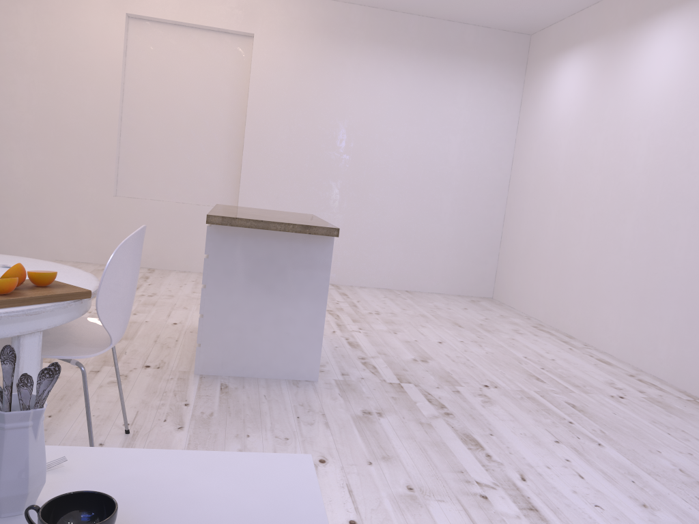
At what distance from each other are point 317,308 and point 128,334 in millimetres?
1315

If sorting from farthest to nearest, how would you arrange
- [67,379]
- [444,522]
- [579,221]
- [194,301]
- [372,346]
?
[579,221] > [194,301] > [372,346] > [67,379] > [444,522]

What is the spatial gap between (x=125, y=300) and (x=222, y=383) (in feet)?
3.92

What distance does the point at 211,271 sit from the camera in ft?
10.1

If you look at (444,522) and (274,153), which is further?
(274,153)

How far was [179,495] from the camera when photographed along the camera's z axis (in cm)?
79

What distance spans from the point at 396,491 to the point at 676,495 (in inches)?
45.4

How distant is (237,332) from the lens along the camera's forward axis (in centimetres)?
315

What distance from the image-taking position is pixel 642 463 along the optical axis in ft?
8.74

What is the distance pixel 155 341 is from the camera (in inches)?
144

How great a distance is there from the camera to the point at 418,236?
668 centimetres

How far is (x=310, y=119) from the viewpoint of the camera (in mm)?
6308

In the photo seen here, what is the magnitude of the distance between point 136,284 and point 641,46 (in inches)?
172

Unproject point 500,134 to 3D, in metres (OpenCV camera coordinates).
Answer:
(1.66, -1.41, 6.69)

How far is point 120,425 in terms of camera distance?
243 cm

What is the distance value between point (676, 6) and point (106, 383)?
4504 millimetres

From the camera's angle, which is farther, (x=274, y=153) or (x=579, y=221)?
(x=274, y=153)

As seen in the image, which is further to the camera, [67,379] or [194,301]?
[194,301]

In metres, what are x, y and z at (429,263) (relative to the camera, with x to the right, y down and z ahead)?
(0.89, 0.01, 6.75)

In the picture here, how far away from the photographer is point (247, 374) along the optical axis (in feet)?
10.5

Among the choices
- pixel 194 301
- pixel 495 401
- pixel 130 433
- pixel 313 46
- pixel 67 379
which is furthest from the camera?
pixel 313 46

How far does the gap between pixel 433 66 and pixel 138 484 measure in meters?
6.24

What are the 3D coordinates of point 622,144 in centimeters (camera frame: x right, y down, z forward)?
(217, -93, 483)
